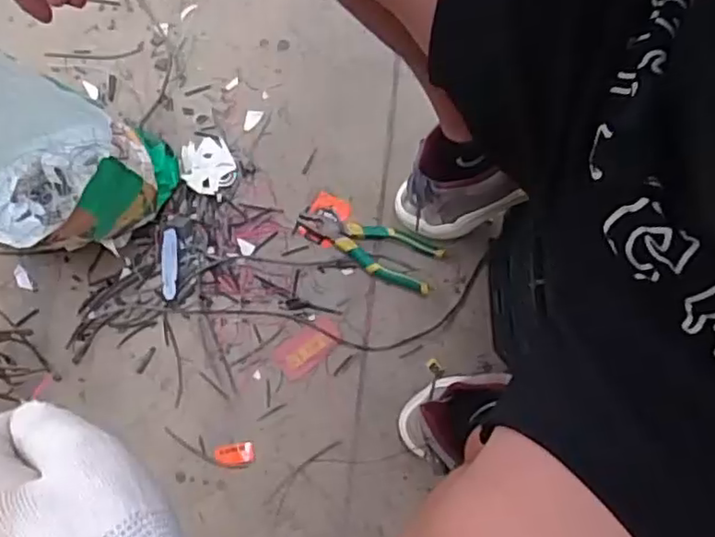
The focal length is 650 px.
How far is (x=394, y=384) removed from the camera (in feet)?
2.737

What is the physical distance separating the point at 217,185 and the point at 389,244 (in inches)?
9.72

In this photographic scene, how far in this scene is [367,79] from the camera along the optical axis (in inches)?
37.52

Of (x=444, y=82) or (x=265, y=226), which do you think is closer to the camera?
(x=444, y=82)

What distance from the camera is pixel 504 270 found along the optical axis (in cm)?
83.7

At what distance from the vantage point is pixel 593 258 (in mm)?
479

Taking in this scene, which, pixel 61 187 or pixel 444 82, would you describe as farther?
pixel 61 187

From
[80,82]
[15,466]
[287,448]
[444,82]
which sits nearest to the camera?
[15,466]

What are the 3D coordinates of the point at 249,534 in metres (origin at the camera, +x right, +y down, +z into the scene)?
(-0.133, 0.327, 0.791)

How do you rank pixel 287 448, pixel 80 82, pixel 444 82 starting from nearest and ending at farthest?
pixel 444 82, pixel 287 448, pixel 80 82

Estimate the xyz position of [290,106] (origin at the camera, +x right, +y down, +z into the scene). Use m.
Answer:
(-0.095, -0.228, 0.917)

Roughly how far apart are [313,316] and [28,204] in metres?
0.408

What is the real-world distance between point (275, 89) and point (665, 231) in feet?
2.115

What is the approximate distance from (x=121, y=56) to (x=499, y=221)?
1.941ft

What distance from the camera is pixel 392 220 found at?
0.873 m

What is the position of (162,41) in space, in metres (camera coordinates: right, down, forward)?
(-0.283, -0.328, 0.936)

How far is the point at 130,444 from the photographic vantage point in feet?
2.658

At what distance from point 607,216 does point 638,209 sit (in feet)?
0.104

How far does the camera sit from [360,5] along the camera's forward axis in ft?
1.763

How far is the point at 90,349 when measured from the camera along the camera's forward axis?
84.0 cm

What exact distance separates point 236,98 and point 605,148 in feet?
1.976

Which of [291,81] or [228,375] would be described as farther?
[291,81]

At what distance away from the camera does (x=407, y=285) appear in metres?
0.841
